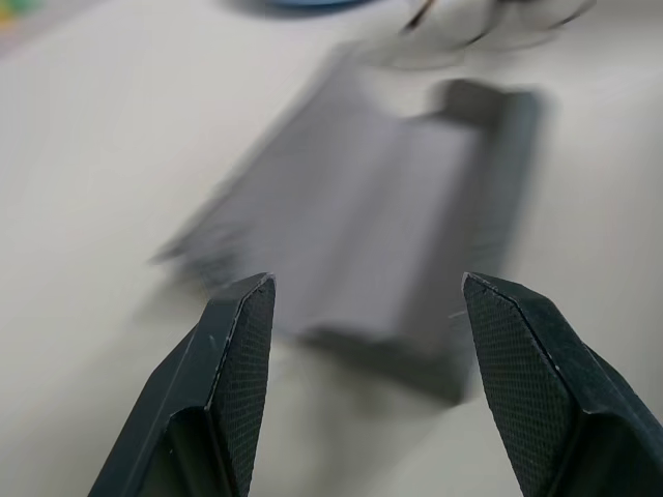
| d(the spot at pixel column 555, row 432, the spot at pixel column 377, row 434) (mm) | 79 |
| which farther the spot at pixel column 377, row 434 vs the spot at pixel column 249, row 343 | spot at pixel column 377, row 434 |
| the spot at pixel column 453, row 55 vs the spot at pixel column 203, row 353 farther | spot at pixel column 453, row 55 |
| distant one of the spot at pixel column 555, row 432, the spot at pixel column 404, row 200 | spot at pixel column 404, row 200 |
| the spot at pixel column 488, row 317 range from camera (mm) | 89 |
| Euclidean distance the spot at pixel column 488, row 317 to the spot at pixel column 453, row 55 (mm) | 235 |
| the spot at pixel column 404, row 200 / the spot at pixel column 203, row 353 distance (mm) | 151 |
